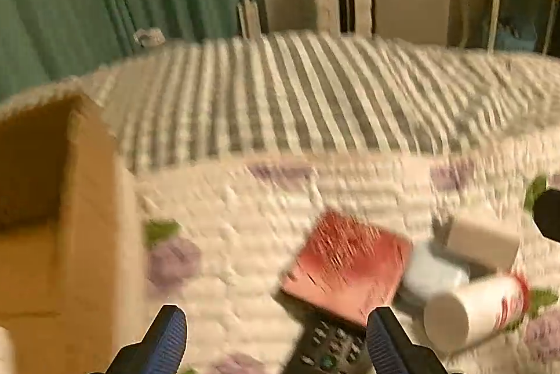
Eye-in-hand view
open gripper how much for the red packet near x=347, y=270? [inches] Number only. 2.6
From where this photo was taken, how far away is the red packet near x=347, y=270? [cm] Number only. 21.7
